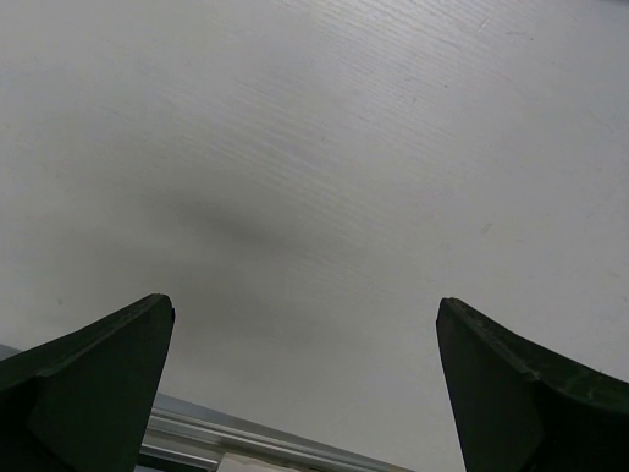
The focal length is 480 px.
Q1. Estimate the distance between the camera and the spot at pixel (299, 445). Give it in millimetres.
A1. 365

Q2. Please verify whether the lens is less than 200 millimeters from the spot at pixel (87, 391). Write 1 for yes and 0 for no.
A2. 1

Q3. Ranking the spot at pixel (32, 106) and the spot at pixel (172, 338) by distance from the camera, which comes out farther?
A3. spot at pixel (172, 338)

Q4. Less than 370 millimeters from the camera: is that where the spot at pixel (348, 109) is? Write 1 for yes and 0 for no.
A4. 1

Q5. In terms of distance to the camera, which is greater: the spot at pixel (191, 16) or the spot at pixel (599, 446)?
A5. spot at pixel (191, 16)

